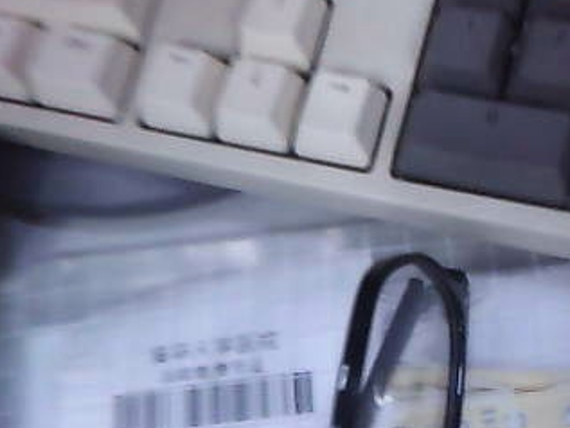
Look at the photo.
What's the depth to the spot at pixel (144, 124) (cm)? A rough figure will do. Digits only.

20

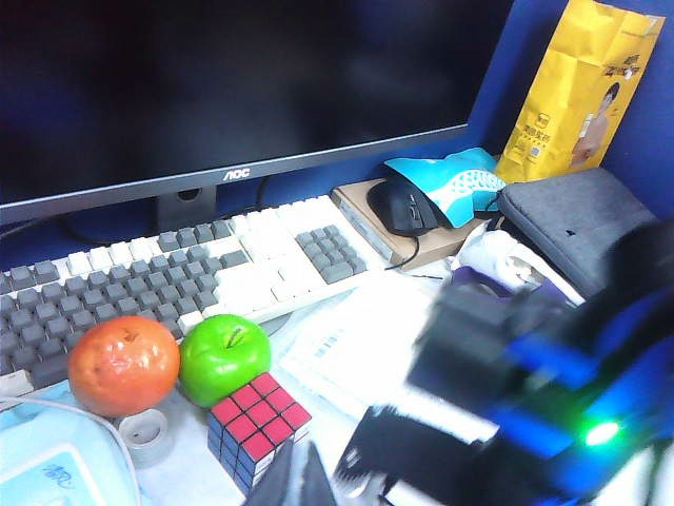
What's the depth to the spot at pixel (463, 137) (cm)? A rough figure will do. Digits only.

79

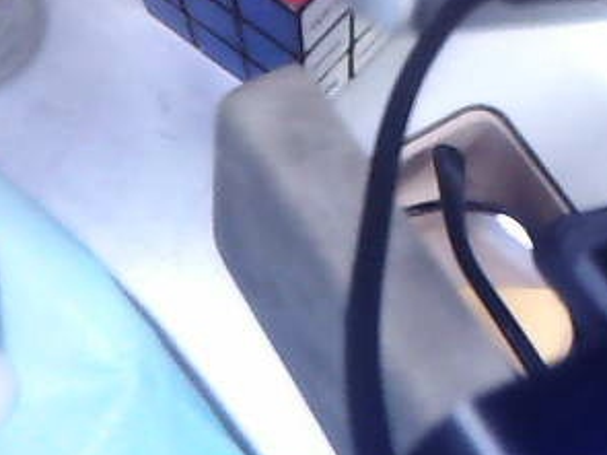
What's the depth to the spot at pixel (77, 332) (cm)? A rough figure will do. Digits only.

20

